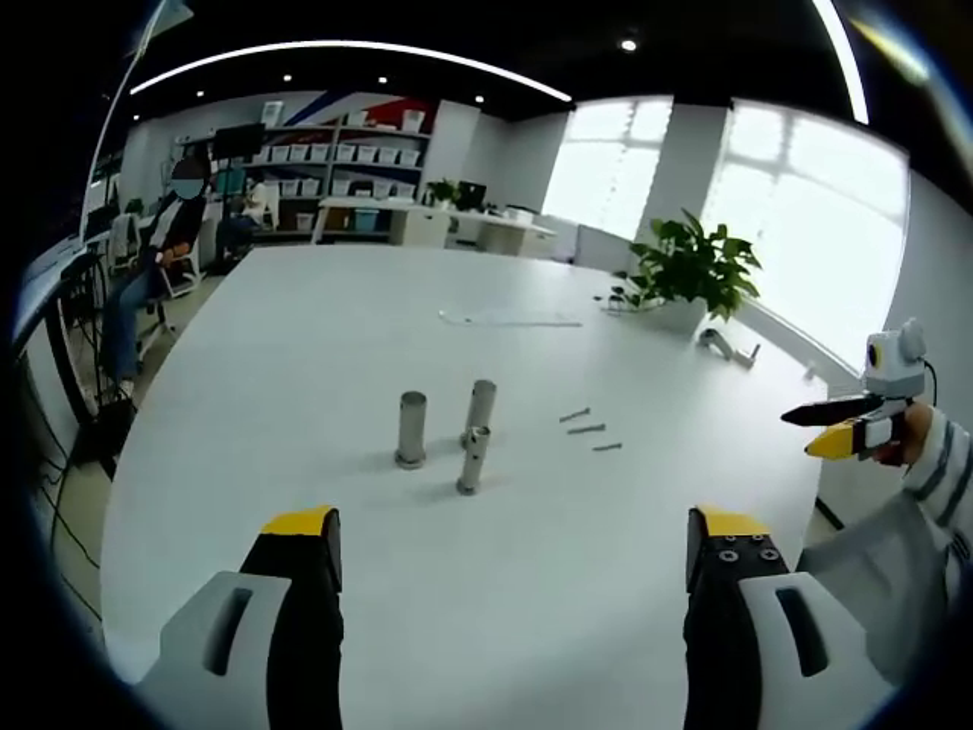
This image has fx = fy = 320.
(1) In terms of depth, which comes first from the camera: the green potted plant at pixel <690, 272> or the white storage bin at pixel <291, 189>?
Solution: The green potted plant
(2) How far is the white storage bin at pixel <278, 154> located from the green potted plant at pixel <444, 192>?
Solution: 3121 mm
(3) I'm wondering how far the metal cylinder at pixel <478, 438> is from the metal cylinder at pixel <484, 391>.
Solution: 53 mm
